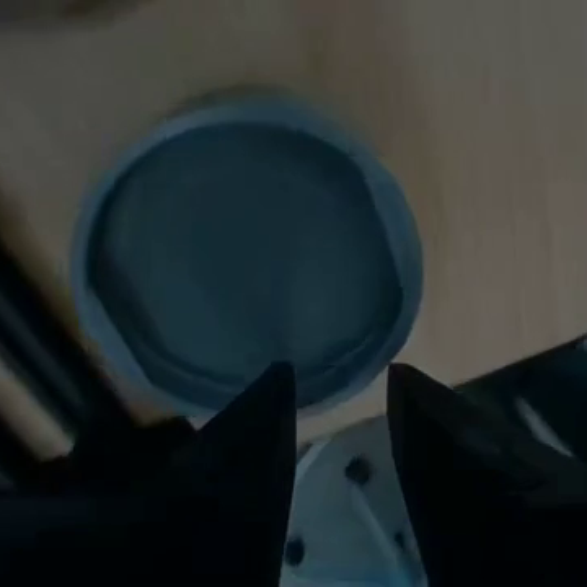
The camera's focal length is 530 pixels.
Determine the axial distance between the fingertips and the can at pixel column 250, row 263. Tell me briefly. Close to 44 mm.
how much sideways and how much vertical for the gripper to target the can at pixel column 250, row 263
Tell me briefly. Approximately 24 mm left and 15 mm up.
